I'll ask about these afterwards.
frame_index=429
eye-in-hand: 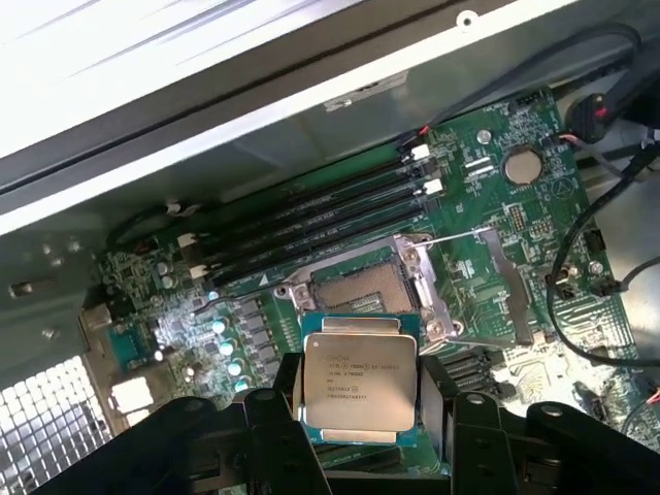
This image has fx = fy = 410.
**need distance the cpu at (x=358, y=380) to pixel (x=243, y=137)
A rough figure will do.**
approx. 0.09m

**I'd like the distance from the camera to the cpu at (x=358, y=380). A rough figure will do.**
approx. 0.14m

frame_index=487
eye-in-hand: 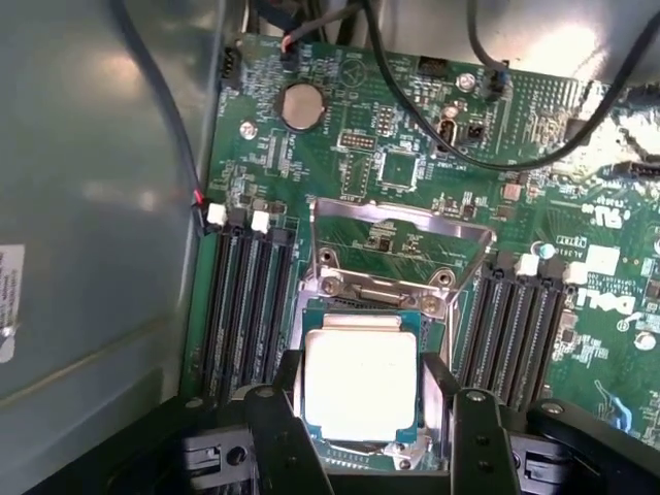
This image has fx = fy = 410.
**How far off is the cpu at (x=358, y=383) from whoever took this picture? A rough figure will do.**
approx. 0.14m

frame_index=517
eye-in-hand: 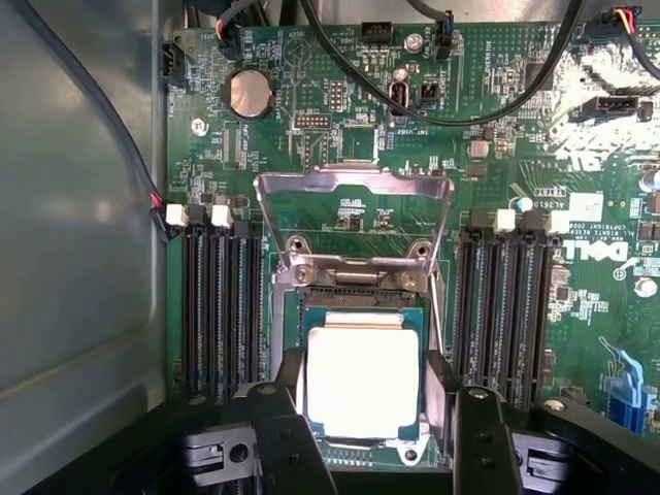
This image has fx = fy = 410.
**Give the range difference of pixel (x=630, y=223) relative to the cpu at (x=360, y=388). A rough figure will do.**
approx. 0.03m

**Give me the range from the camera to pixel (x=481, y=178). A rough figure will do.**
approx. 0.17m

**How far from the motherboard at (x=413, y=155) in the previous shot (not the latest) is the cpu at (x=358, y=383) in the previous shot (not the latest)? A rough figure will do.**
approx. 0.11m

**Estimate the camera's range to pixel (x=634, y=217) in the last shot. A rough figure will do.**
approx. 0.17m

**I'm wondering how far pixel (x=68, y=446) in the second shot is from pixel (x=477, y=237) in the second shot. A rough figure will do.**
approx. 0.15m

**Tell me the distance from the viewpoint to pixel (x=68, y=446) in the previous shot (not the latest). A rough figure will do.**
approx. 0.14m

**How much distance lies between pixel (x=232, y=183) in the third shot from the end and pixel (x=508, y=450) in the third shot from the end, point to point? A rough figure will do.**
approx. 0.19m

